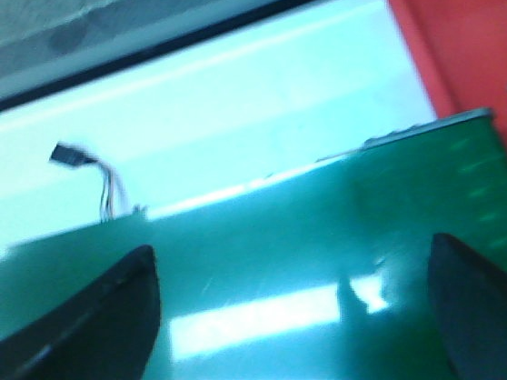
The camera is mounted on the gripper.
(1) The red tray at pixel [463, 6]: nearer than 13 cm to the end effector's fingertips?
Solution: no
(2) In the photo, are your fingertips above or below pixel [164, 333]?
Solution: above
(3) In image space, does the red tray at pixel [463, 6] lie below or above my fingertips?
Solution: above
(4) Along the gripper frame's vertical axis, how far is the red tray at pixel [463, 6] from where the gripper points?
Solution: up 5.2 cm
